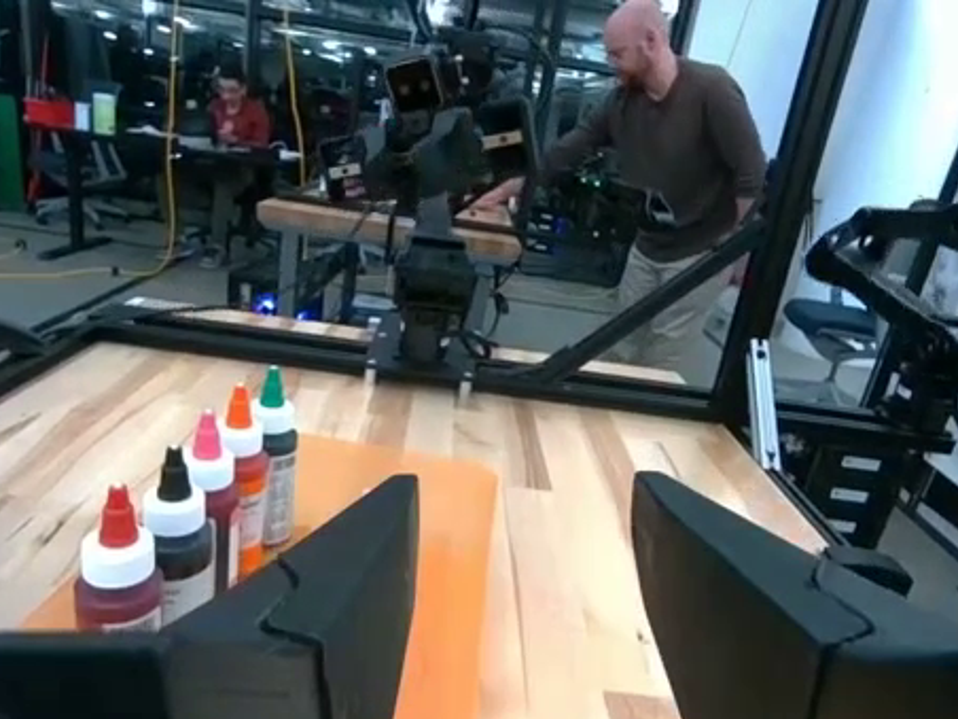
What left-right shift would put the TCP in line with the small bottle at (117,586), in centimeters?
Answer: left by 15.4
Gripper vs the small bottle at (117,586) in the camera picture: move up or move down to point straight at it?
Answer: down
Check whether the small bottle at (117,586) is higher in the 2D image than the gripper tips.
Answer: no
